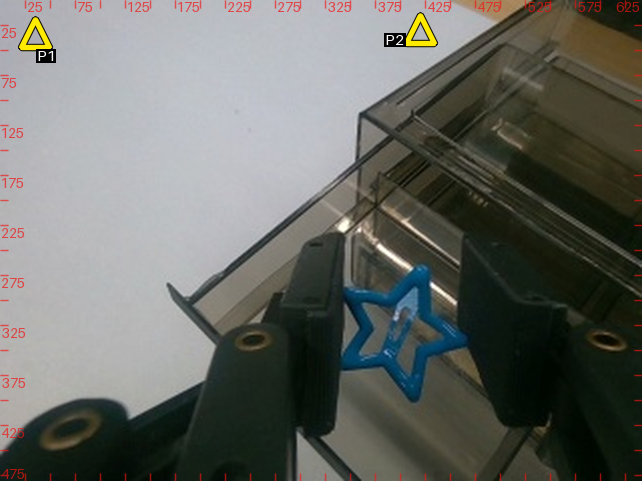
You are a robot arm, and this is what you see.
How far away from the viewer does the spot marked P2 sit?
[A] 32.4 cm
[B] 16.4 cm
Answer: [A] 32.4 cm
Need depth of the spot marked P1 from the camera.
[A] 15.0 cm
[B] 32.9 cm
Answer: [B] 32.9 cm
